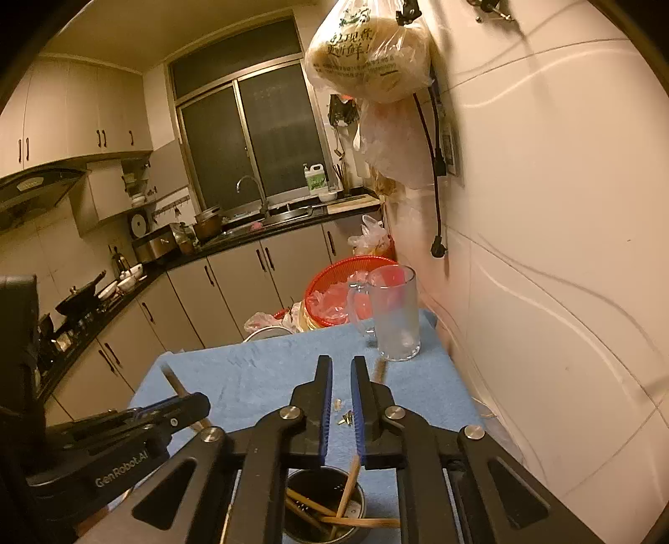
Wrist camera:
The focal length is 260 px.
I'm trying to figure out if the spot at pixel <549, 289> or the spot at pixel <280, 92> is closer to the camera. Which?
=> The spot at pixel <549, 289>
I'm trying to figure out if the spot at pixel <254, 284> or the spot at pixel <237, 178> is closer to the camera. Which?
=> The spot at pixel <254, 284>
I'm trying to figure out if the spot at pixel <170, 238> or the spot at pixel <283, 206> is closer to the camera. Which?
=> The spot at pixel <170, 238>
